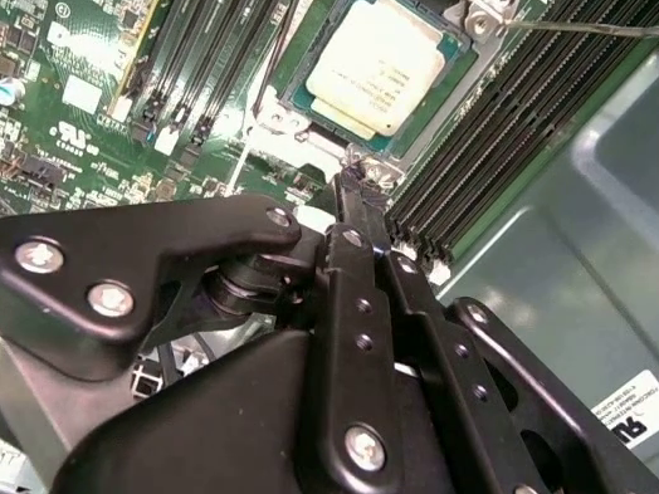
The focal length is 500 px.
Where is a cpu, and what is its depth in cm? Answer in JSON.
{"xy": [382, 59], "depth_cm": 18.6}
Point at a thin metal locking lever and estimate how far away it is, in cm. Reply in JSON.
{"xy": [587, 28], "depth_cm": 14.4}
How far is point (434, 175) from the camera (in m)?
0.219
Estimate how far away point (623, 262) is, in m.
0.168
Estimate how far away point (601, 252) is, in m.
0.178
